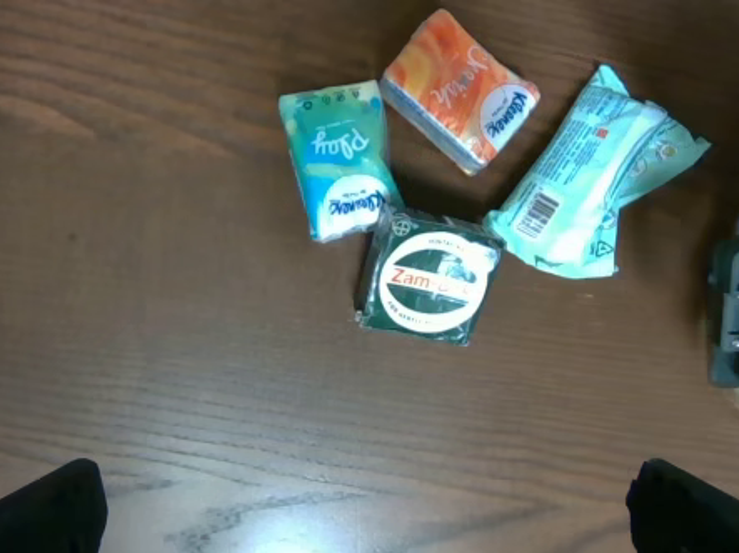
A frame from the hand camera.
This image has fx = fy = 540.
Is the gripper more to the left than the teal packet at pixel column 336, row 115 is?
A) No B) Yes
A

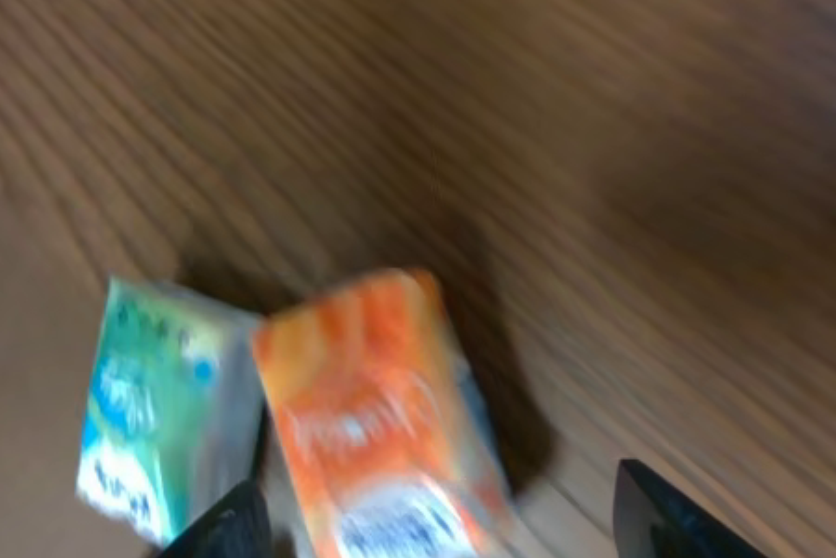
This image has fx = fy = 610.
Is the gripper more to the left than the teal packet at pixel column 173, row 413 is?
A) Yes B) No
B

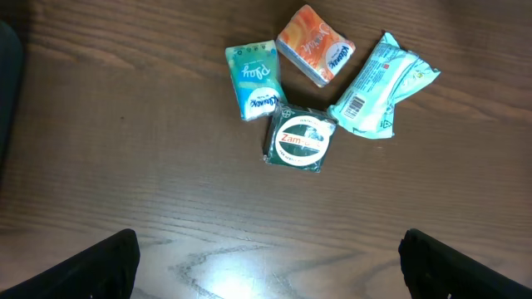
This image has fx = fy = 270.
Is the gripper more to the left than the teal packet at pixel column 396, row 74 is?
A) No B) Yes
B

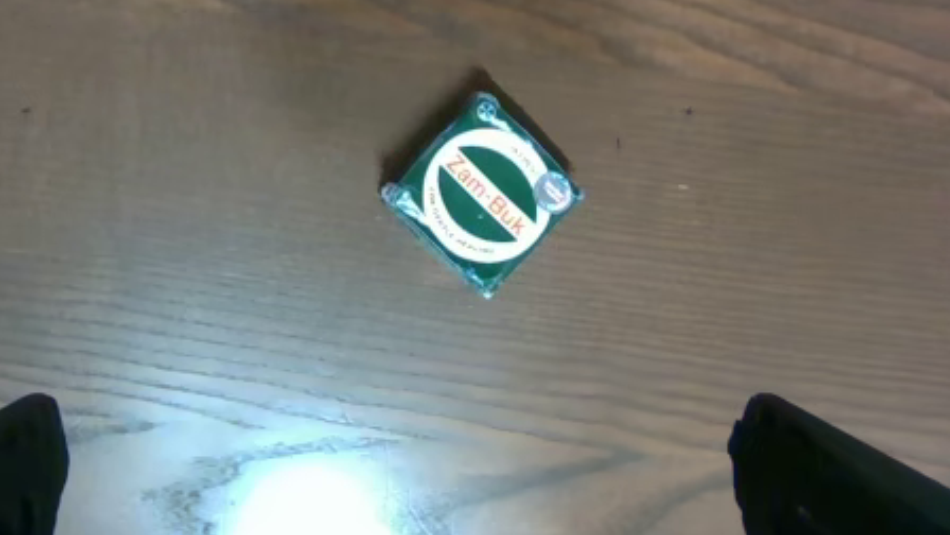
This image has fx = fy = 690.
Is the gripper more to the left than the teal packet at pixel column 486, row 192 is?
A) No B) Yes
B

